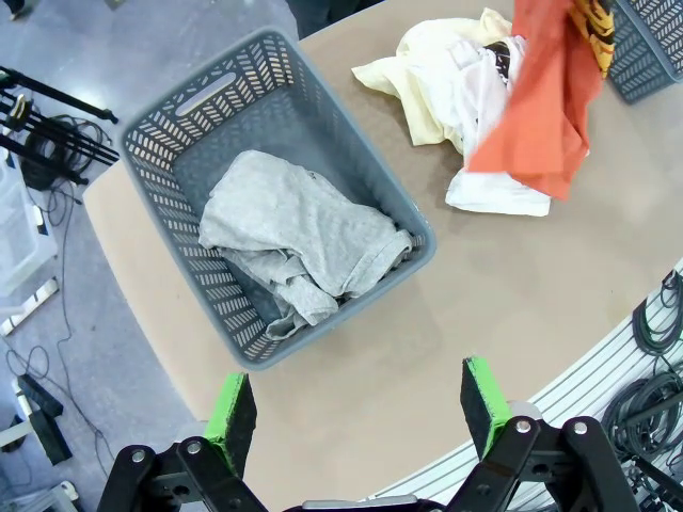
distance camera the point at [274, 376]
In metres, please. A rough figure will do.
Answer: 0.48 metres.
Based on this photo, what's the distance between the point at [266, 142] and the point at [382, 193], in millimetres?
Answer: roughly 174 millimetres
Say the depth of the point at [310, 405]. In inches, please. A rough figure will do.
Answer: Looks like 19 inches.
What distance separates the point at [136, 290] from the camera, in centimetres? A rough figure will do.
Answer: It's roughly 49 centimetres from the lens.
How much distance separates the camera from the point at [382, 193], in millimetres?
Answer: Looks like 419 millimetres.
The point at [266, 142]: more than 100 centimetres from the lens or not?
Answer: no
